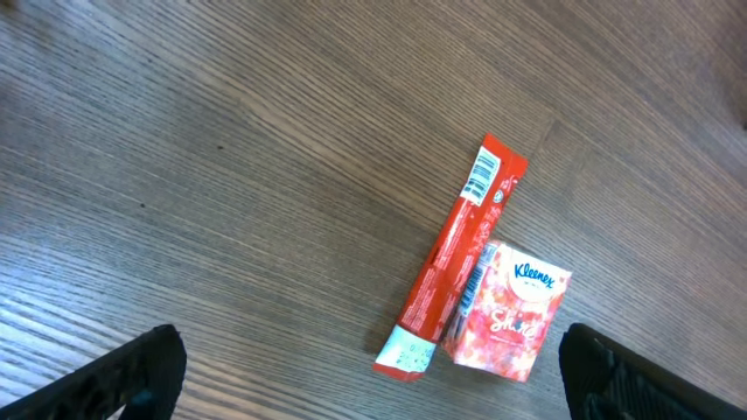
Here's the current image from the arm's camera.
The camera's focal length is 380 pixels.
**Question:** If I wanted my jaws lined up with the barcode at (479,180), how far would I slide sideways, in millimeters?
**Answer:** That's 62 millimeters right.

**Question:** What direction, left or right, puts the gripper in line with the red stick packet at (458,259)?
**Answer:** That's right.

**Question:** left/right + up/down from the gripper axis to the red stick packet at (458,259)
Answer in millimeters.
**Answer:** You'd move 49 millimeters right and 52 millimeters down.

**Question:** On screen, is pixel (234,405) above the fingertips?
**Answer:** No.

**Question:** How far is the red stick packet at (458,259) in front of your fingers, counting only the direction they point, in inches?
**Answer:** 4.6 inches along the approach axis.

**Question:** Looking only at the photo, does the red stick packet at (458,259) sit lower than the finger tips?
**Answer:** No.

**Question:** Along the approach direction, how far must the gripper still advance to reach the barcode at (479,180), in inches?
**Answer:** Still 5.4 inches.

